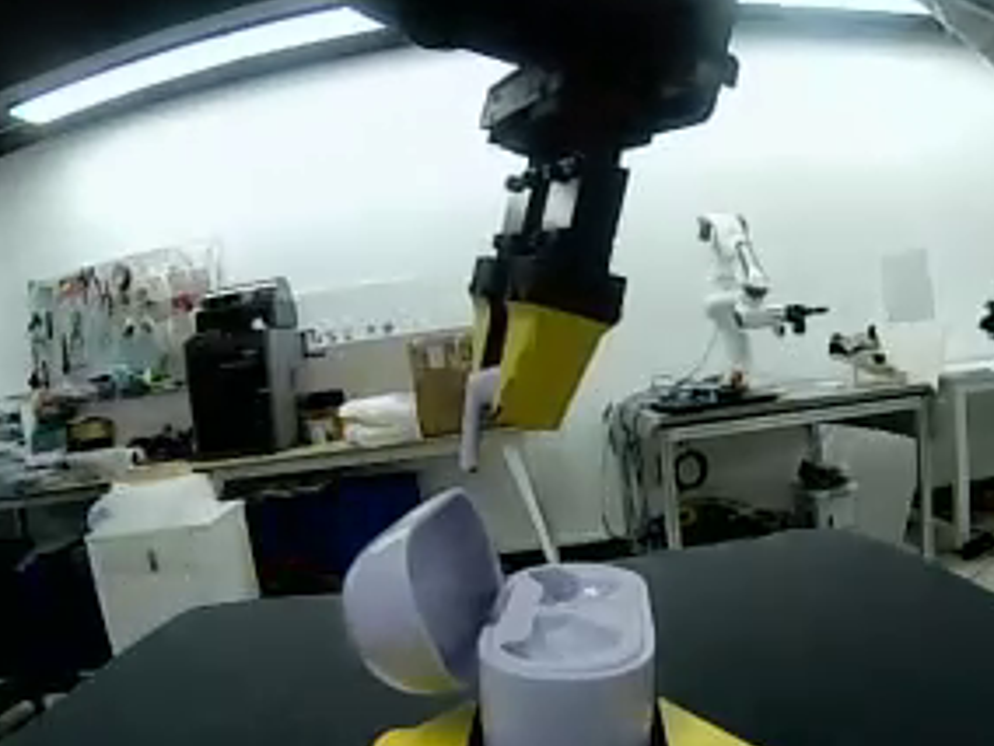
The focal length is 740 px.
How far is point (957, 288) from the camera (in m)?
3.133
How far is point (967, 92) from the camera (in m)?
3.128
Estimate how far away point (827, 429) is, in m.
3.107
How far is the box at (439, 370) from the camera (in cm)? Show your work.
True span: about 34.5 cm
Endpoints: (439, 334), (439, 436)
Span in the image = 436 - 334 = 102 px
Depth = focal length * true span / span in the image = 740 * 34.5 / 102 = 250.3 cm
